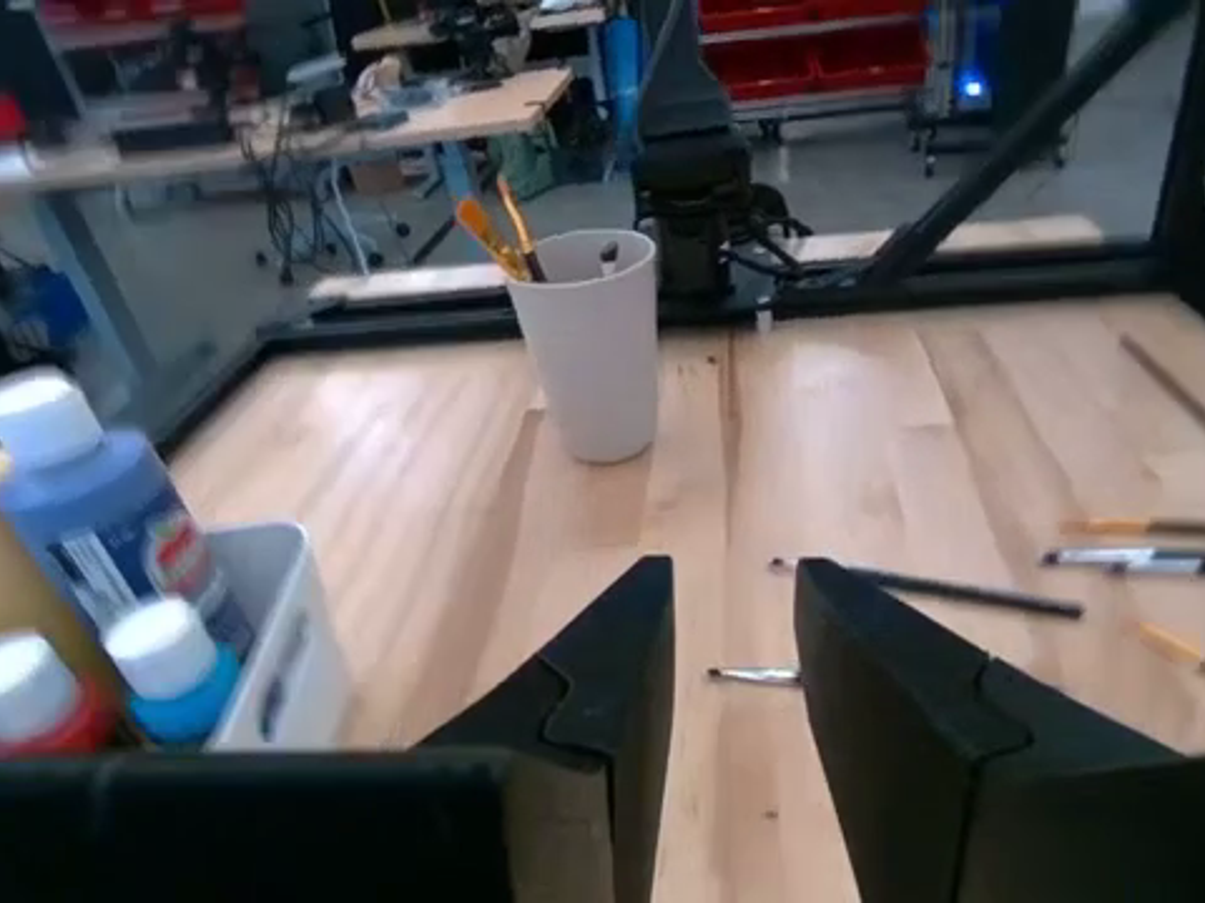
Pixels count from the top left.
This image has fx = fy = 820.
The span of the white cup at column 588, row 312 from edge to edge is 0.071 meters.
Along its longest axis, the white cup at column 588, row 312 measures 0.134 meters.
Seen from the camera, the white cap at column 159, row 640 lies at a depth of 0.256 meters.
